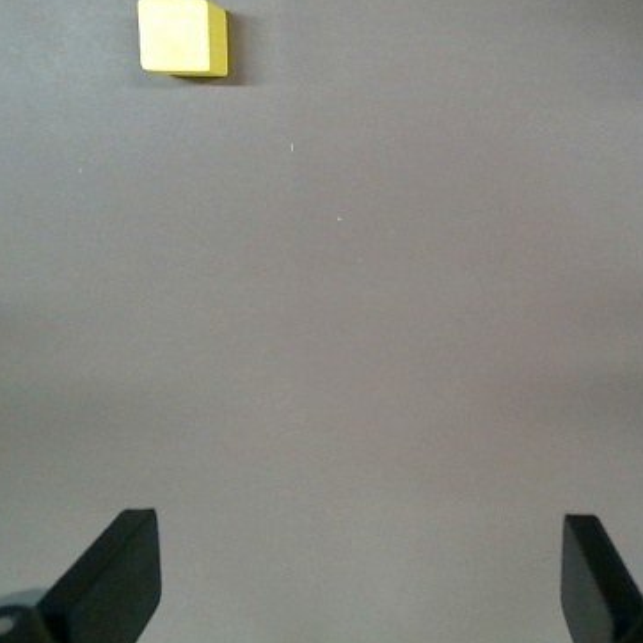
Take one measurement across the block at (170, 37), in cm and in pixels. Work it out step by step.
Actual size ≈ 6.3 cm
Edges: (139, 37), (228, 37)
Size in the image = 228 - 139 = 89 px
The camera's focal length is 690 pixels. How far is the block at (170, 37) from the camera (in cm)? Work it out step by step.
Distance from the camera = focal length * actual size / size in the image = 690 * 6.3 / 89 = 48.8 cm
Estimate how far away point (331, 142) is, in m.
0.542
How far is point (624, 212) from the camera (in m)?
0.549
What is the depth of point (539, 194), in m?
0.547
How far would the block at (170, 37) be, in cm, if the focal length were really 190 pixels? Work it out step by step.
Distance from the camera = focal length * actual size / size in the image = 190 * 6.3 / 89 = 13.4 cm
